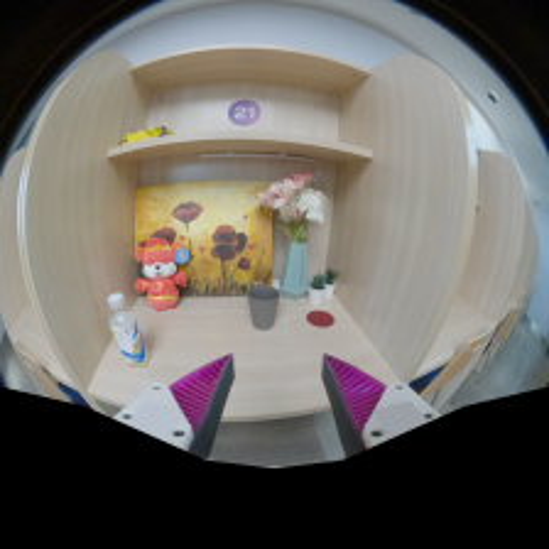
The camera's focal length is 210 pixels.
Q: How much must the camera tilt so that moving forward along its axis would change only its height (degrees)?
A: 67°
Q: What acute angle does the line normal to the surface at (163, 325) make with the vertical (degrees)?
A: 0°
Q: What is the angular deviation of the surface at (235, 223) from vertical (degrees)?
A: 13°
